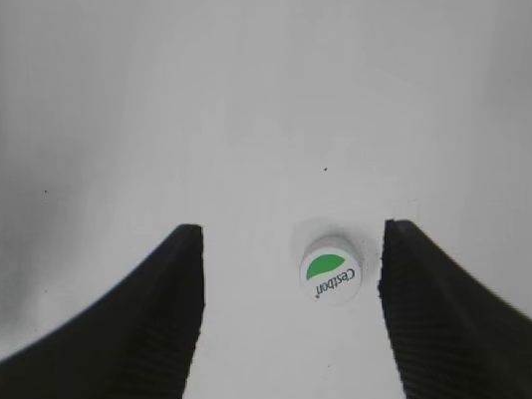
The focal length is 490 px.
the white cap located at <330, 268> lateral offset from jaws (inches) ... right: 0.8
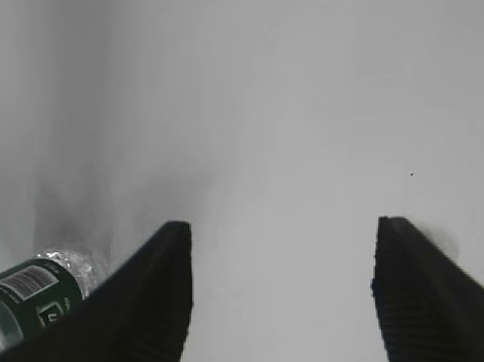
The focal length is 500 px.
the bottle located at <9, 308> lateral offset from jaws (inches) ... left: 6.0
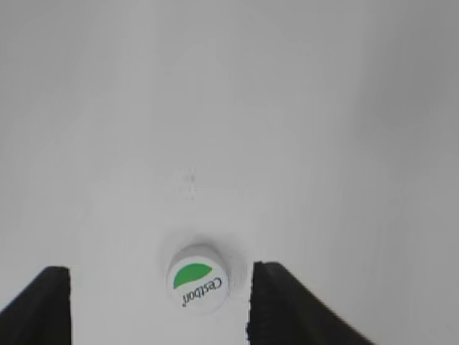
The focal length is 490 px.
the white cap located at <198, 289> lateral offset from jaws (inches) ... right: 0.8
